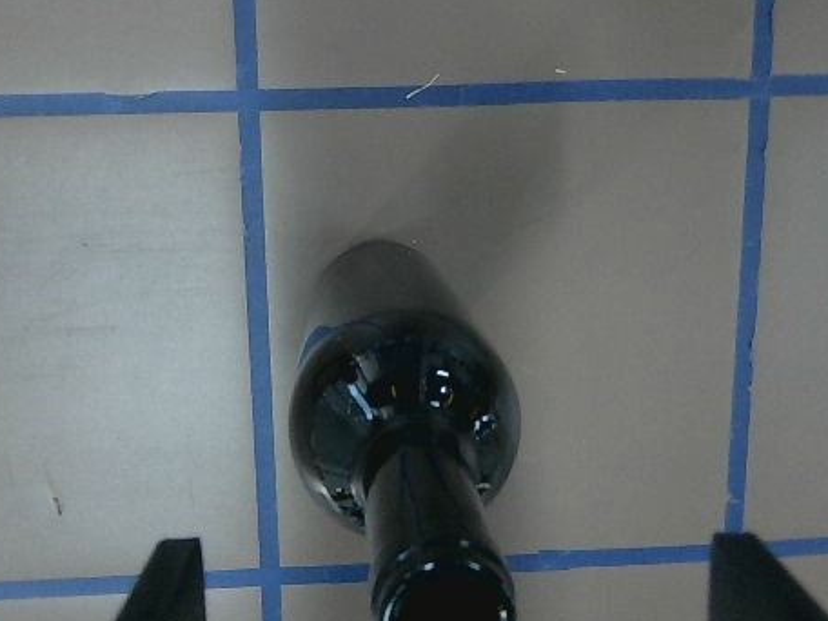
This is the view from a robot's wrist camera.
The horizontal offset in the image from the tool tip to the bottle is 0.3 inches left.
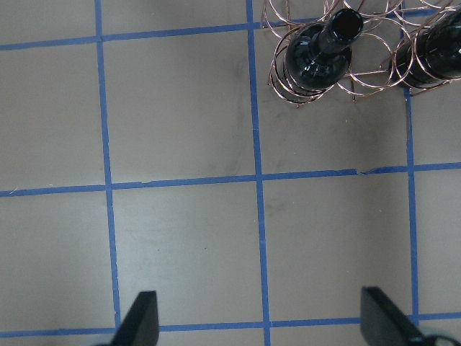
The horizontal offset in the image from the tool tip to the bottle at pixel <319, 54> is 3.0 inches right.
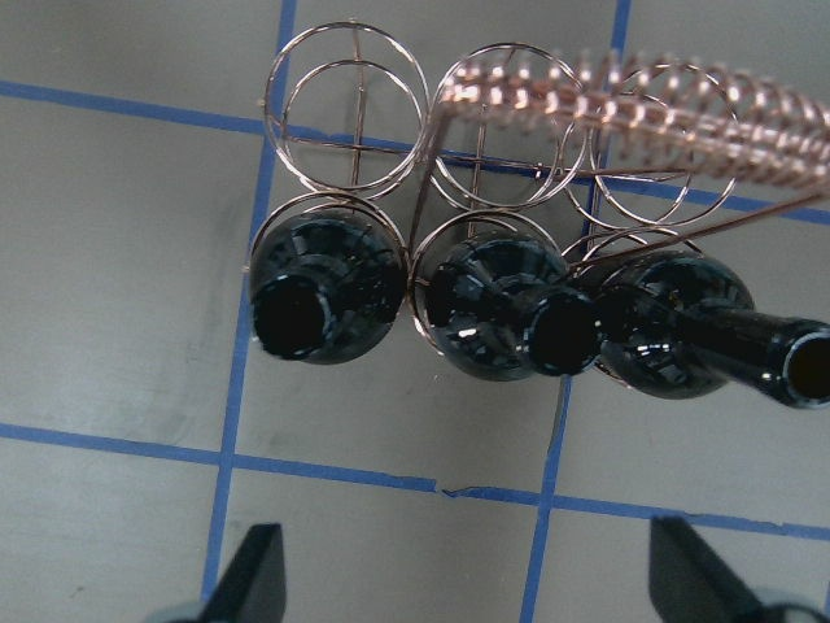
The horizontal offset in the image from the tool tip to the bottle at pixel <327, 282> is 1.6 inches left.
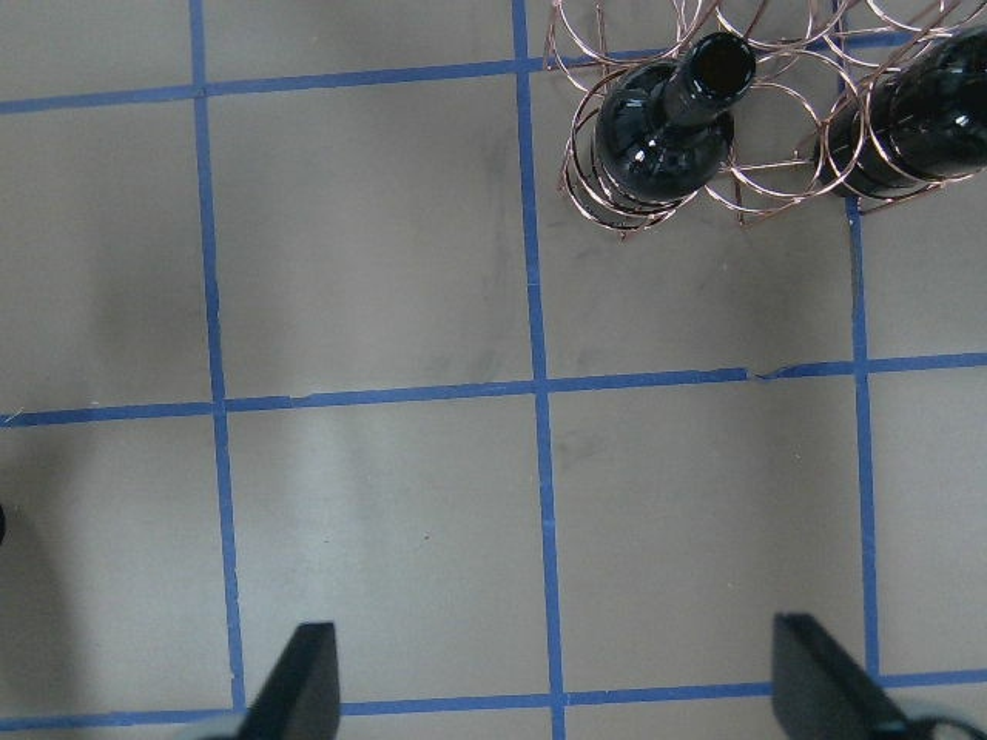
The horizontal offset in the image from the tool tip to the bottle at pixel <663, 137> is 2.7 inches right.
